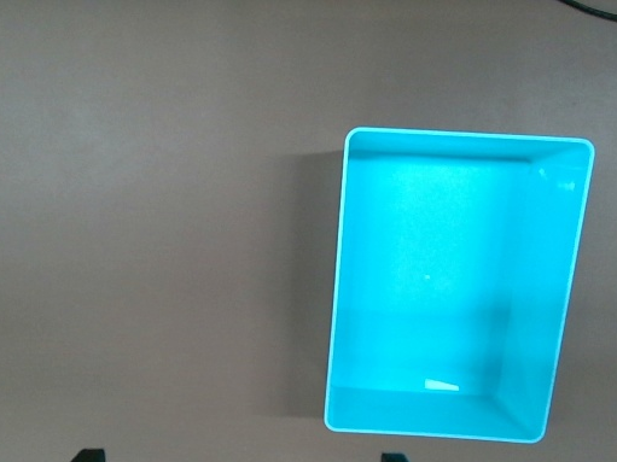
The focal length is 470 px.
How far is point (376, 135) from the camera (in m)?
0.463
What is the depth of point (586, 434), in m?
0.609
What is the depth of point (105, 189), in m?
0.572
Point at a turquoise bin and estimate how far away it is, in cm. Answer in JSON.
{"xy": [459, 235], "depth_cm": 56.5}
